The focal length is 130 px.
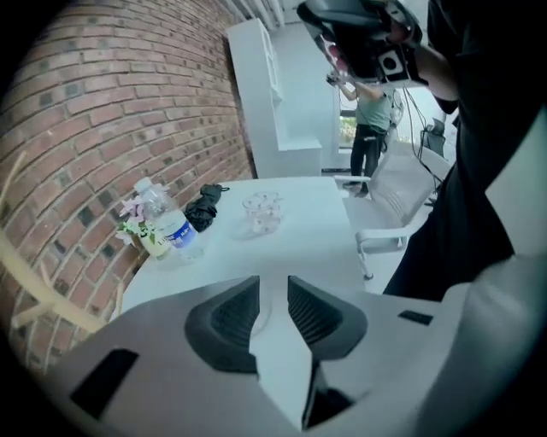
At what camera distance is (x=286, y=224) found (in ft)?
1.163

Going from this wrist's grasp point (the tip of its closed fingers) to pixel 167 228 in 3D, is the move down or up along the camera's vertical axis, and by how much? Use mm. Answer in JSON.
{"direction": "up", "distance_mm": 27}

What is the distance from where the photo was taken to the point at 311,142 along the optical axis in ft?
3.818

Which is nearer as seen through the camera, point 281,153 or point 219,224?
point 219,224

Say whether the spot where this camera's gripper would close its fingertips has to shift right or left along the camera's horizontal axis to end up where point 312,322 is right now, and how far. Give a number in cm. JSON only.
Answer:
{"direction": "right", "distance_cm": 2.0}

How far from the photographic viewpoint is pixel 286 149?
40.55 inches

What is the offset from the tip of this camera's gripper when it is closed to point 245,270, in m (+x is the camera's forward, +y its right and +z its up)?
(0.154, -0.066, -0.065)

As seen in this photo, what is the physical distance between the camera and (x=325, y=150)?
2.078m

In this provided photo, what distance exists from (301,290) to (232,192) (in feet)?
1.765

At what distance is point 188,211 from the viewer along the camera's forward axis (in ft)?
1.165

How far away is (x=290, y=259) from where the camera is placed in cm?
27.0

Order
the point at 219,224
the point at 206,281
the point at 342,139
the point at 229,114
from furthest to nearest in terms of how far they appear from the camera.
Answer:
the point at 342,139 → the point at 229,114 → the point at 219,224 → the point at 206,281

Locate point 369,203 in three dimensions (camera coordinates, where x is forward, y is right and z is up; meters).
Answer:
(0.812, 0.705, 0.088)

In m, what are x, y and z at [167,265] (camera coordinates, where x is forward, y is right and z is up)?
(0.294, -0.295, -0.142)

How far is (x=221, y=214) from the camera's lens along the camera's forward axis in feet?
1.439

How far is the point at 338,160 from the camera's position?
2163mm

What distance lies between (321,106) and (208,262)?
2.458 meters

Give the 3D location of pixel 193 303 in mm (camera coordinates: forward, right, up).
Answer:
(62, -47, -53)

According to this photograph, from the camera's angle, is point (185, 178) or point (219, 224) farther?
point (185, 178)

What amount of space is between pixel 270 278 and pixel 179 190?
523 mm

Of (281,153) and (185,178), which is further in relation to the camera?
(281,153)

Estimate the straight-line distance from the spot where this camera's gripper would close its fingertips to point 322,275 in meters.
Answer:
0.161

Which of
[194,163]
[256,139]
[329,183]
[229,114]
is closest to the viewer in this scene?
[329,183]

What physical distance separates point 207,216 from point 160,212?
16.9 cm

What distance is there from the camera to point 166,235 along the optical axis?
0.746ft

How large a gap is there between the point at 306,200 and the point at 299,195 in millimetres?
43

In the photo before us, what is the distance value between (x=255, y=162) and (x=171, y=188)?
824mm
